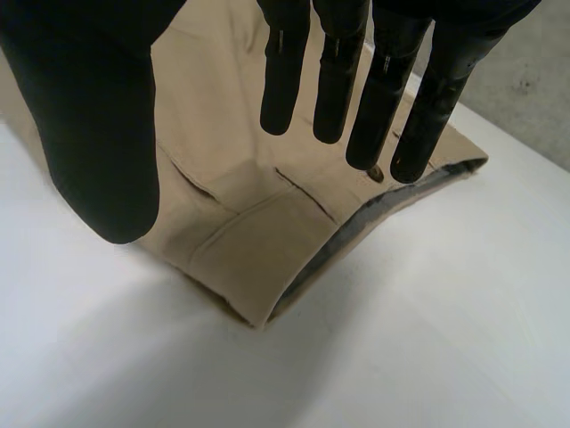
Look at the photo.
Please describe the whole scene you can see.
A tan fabric item with visible seams and an open edge showing a dark inside lies on a smooth white surface. Black robotic fingers reach in from the top of the view, in front of the fabric. A patch of plain grey is visible in the upper right corner.
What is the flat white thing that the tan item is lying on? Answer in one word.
Table
What's the range from the camera to pixel 461,318? No need to be exact.
approx. 22 cm
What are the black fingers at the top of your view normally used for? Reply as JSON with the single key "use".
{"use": "grasping and handling objects"}
Need depth of the spot @ 393,201 from the camera. No need to be exact.
approx. 29 cm
depth from camera for pixel 23,154
No need to be exact.
approx. 20 cm
So how far away from us is pixel 465,316 in this picture? No need to be exact.
approx. 22 cm
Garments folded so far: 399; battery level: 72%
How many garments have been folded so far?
So far, 399 garments have been folded.
